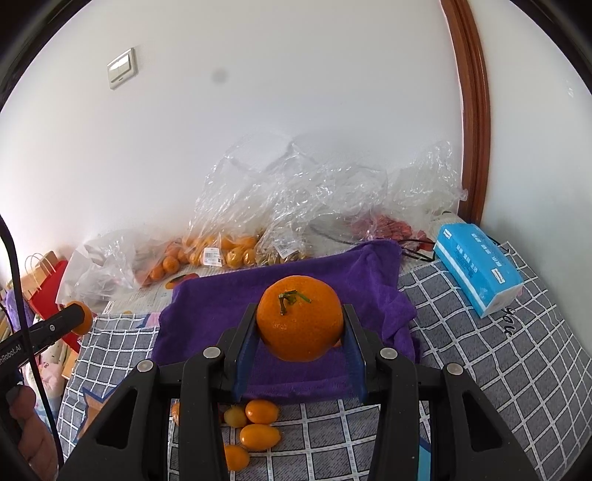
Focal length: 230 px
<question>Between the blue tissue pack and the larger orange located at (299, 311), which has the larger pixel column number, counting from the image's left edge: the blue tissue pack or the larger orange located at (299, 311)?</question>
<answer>The blue tissue pack.</answer>
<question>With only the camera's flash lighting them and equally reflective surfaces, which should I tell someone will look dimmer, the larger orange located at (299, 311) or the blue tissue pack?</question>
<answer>The blue tissue pack.</answer>
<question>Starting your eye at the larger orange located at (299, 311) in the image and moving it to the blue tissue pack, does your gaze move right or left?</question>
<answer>Right.</answer>
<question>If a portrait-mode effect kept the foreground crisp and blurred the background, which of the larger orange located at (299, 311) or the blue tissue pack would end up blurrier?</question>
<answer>The blue tissue pack.</answer>
